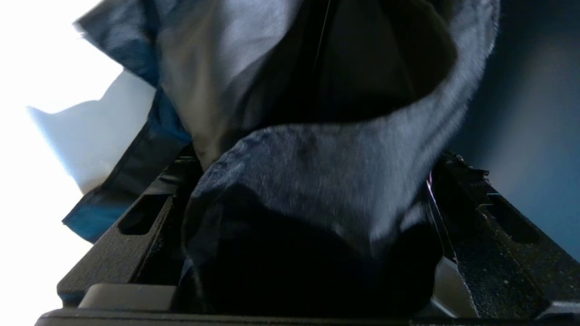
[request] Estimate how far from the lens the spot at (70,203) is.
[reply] 231mm.
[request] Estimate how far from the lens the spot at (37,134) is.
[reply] 196mm.
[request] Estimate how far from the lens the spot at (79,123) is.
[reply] 208mm.
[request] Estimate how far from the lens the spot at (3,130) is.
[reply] 184mm.
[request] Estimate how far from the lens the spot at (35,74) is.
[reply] 180mm.
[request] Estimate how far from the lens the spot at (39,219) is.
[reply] 222mm.
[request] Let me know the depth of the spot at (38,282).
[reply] 243mm.
